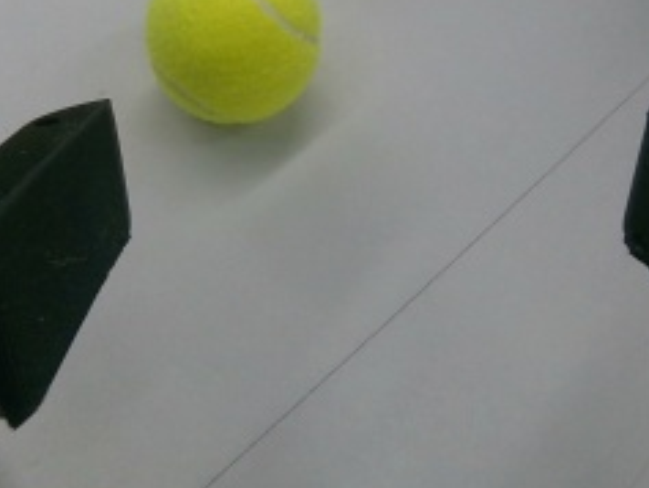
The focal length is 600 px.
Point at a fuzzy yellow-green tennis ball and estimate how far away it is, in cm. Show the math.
Pixel: (231, 12)
Edge pixels: (146, 34), (319, 34)
Size in pixels = 319 - 146 = 173 px
Real size: about 6.1 cm
Distance = focal length * real size / size in pixels = 600 * 6.1 / 173 = 21.2 cm
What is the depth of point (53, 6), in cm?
26.9
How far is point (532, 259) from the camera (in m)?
0.229
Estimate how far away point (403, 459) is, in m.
0.189
